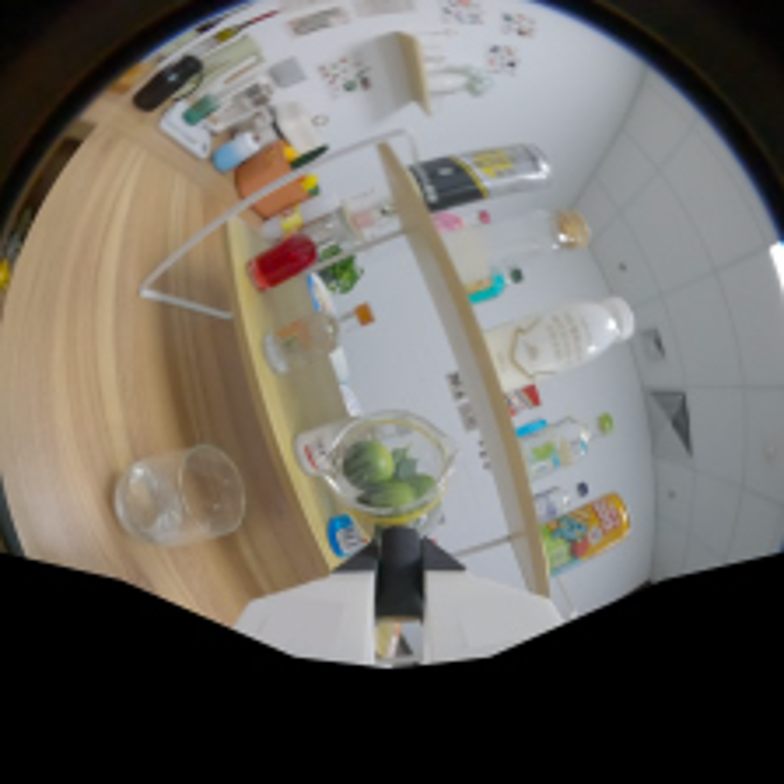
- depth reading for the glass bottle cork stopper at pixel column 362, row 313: 24.5 centimetres
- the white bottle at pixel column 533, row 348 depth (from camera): 20.7 centimetres
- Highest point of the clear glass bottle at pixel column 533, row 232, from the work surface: 46.1 centimetres
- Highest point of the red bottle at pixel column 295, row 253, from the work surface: 22.4 centimetres
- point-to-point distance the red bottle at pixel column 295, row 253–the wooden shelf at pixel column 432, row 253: 12.5 centimetres
